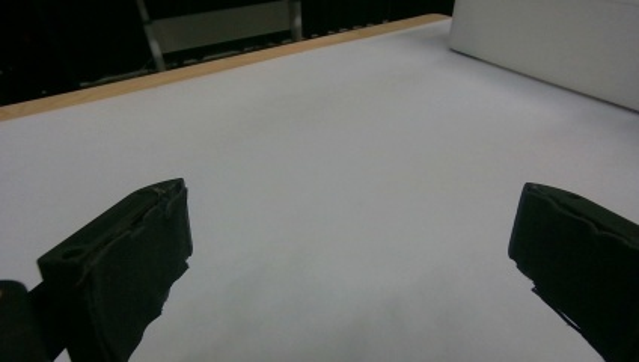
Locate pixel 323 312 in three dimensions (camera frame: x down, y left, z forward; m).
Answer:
(0.068, -0.002, 0.168)

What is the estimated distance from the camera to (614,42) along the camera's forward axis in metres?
0.313

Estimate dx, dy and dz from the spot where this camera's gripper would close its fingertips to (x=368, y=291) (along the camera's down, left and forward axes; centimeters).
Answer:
(5.2, -1.7, 6.4)

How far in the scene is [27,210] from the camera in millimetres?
225

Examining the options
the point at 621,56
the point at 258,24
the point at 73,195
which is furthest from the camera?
the point at 258,24

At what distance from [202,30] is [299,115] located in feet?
5.081

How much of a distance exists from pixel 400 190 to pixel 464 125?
0.120m

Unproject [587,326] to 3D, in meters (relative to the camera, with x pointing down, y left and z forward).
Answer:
(0.031, -0.057, 0.070)

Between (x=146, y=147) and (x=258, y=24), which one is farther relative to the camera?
(x=258, y=24)

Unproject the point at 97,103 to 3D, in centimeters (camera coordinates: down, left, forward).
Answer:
(-8.4, 23.9, 34.9)

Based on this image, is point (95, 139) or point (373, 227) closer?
point (373, 227)

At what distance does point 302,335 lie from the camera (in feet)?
0.524

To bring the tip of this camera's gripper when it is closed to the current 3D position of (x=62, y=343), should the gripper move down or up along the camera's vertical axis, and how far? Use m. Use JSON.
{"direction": "down", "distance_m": 0.020}

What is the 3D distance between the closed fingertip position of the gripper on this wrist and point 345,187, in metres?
0.129

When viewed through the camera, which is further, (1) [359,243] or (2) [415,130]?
(2) [415,130]

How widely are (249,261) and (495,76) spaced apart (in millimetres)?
369

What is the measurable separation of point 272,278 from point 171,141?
17.6cm

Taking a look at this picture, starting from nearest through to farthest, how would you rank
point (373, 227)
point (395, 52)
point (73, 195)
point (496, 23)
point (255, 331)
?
1. point (255, 331)
2. point (373, 227)
3. point (73, 195)
4. point (496, 23)
5. point (395, 52)

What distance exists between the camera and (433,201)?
23.0 centimetres

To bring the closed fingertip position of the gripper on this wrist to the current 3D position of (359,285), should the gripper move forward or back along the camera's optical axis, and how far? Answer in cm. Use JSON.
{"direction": "forward", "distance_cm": 6.7}

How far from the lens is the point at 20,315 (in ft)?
0.161

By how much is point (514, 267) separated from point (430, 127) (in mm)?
155

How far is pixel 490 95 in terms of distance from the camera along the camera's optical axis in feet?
1.168

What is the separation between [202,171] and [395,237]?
0.511ft

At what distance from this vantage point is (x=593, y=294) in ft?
0.221

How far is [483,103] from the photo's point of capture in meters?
0.342

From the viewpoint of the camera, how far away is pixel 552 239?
76mm
